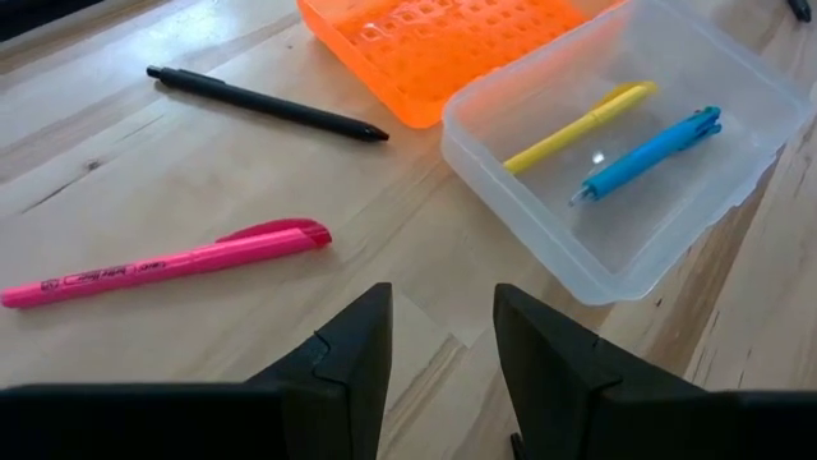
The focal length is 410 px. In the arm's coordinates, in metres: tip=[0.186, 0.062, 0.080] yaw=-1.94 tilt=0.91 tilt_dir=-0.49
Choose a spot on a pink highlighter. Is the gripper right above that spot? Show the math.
Pink highlighter: at (276, 238)
Spot straight below the gripper: (406, 379)
Error right in the picture ≈ -0.064 m
Error up in the picture ≈ 0.059 m
Picture right, in the arm's axes = (cos(yaw), sin(yaw)) = (cos(-1.94), sin(-1.94)) = (-0.361, -0.933)
Picture up, in the arm's axes = (-sin(yaw), cos(yaw)) = (0.933, -0.361)
Move = error right × picture right + error up × picture up = -0.064 × (-0.361, -0.933) + 0.059 × (0.933, -0.361) = (0.078, 0.038) m
New position = tip + move = (0.186, 0.062) + (0.078, 0.038) = (0.264, 0.100) m
Length of the move = √(0.078² + 0.038²) = 0.087 m
Lined up (within 0.02 m)? 0.087 ≥ 0.02, so no
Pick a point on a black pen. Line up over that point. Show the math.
Black pen: at (185, 81)
Spot straight below the gripper: (406, 379)
Error right in the picture ≈ -0.132 m
Error up in the picture ≈ 0.158 m
Picture right, in the arm's axes = (cos(yaw), sin(yaw)) = (cos(-1.94), sin(-1.94)) = (-0.361, -0.933)
Picture up, in the arm's axes = (-sin(yaw), cos(yaw)) = (0.933, -0.361)
Move = error right × picture right + error up × picture up = -0.132 × (-0.361, -0.933) + 0.158 × (0.933, -0.361) = (0.195, 0.066) m
New position = tip + move = (0.186, 0.062) + (0.195, 0.066) = (0.381, 0.128) m
Length of the move = √(0.195² + 0.066²) = 0.206 m
Lined up to begin with (within 0.02 m)? 0.206 ≥ 0.02, so no
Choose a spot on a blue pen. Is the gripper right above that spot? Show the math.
Blue pen: at (698, 127)
Spot straight below the gripper: (406, 379)
Error right in the picture ≈ 0.186 m
Error up in the picture ≈ 0.156 m
Picture right, in the arm's axes = (cos(yaw), sin(yaw)) = (cos(-1.94), sin(-1.94)) = (-0.361, -0.933)
Picture up, in the arm's axes = (-sin(yaw), cos(yaw)) = (0.933, -0.361)
Move = error right × picture right + error up × picture up = 0.186 × (-0.361, -0.933) + 0.156 × (0.933, -0.361) = (0.078, -0.230) m
New position = tip + move = (0.186, 0.062) + (0.078, -0.230) = (0.264, -0.168) m
Length of the move = √(0.078² + (-0.230)²) = 0.243 m
Lined up (within 0.02 m)? 0.243 ≥ 0.02, so no
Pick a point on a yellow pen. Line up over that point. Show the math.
Yellow pen: at (631, 93)
Spot straight below the gripper: (406, 379)
Error right in the picture ≈ 0.147 m
Error up in the picture ≈ 0.181 m
Picture right, in the arm's axes = (cos(yaw), sin(yaw)) = (cos(-1.94), sin(-1.94)) = (-0.361, -0.933)
Picture up, in the arm's axes = (-sin(yaw), cos(yaw)) = (0.933, -0.361)
Move = error right × picture right + error up × picture up = 0.147 × (-0.361, -0.933) + 0.181 × (0.933, -0.361) = (0.116, -0.202) m
New position = tip + move = (0.186, 0.062) + (0.116, -0.202) = (0.302, -0.140) m
Length of the move = √(0.116² + (-0.202)²) = 0.233 m
Lined up to begin with (within 0.02 m)? 0.233 ≥ 0.02, so no
